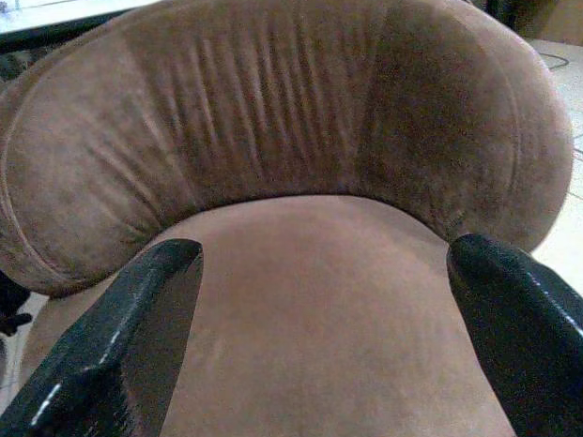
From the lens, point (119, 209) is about 635 mm away.
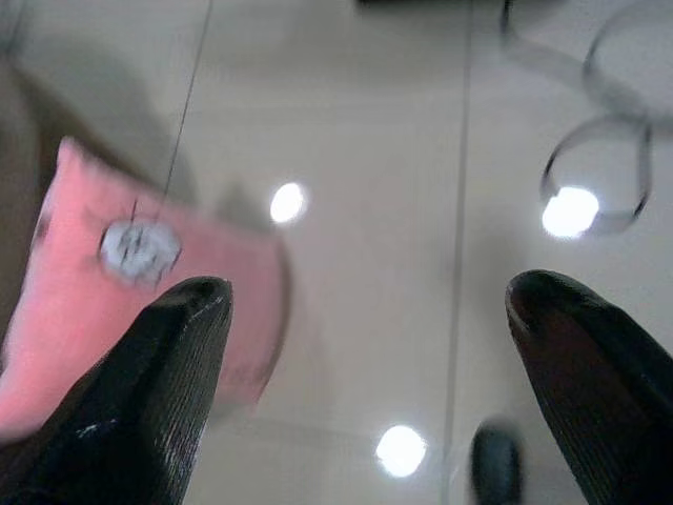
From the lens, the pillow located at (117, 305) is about 432 mm away.
